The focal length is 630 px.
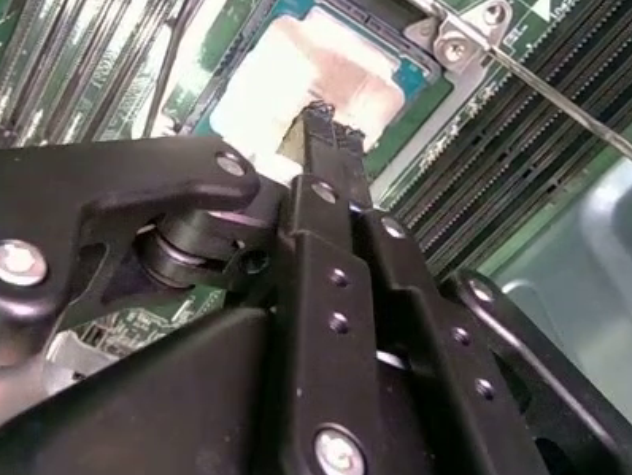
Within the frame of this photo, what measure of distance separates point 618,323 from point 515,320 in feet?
0.24

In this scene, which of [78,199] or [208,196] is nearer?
[78,199]

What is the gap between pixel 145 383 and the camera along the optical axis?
2.66 inches

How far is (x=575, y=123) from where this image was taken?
0.603 ft

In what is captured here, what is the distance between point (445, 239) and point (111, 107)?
0.11 m

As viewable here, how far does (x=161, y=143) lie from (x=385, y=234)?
0.05 metres

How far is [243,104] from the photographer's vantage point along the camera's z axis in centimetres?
16.8

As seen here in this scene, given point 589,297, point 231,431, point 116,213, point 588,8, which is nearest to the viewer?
point 231,431

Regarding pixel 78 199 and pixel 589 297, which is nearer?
pixel 78 199

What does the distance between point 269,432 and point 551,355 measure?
6.7cm

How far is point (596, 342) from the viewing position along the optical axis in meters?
0.18

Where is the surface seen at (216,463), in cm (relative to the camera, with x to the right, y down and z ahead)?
(-1.0, 2.3, 6.4)

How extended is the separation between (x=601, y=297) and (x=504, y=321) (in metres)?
0.08

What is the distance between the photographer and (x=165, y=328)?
0.23m

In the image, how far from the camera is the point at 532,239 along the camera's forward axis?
210mm

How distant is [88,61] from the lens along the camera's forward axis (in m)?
0.16

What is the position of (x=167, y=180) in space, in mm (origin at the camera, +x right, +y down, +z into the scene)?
(-23, -9, 98)

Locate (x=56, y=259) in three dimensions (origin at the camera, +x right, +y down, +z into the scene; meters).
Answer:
(-0.030, 0.003, 0.071)

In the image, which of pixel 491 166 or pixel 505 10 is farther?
pixel 491 166

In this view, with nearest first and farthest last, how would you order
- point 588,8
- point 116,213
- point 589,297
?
1. point 116,213
2. point 588,8
3. point 589,297

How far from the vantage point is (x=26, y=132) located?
0.17m

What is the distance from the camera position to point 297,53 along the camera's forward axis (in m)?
0.16

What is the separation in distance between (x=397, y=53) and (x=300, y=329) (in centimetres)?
11.1
